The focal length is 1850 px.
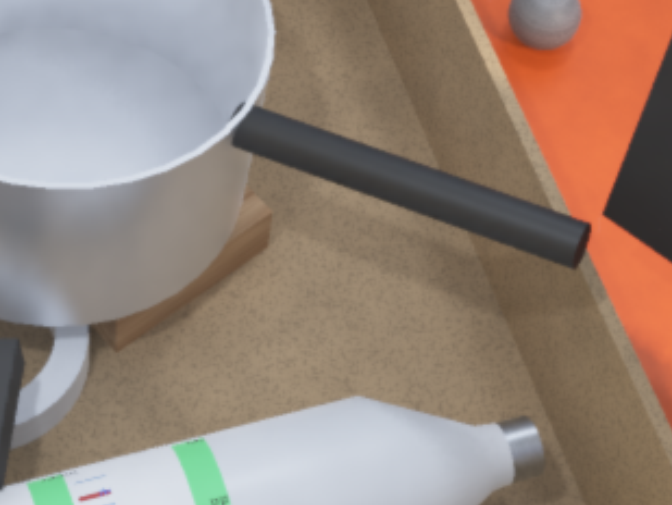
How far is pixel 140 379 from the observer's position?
943 millimetres

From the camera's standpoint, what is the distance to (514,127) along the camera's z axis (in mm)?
906

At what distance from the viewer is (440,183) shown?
817mm

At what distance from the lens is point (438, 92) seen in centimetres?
100.5

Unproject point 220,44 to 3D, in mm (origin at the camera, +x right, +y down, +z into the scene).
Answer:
(-60, -108, 960)

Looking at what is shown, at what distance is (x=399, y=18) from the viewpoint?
3.415 ft

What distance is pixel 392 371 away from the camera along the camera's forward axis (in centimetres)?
95.9

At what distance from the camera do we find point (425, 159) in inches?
40.68

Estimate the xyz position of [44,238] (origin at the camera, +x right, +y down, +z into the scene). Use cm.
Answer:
(-13.2, -0.6, 84.0)

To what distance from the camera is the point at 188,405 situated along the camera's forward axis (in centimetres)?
93.7

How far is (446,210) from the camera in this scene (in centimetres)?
81.6
